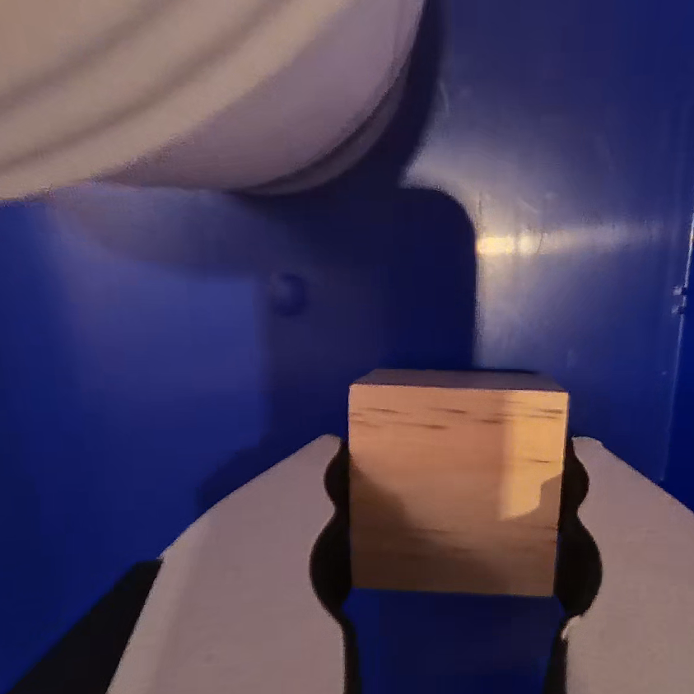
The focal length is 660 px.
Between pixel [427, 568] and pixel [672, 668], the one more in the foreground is pixel [672, 668].
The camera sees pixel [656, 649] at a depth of 2.7 inches.
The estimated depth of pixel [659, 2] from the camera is 5.7 inches.
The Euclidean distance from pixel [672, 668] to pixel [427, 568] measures 2.2 inches.
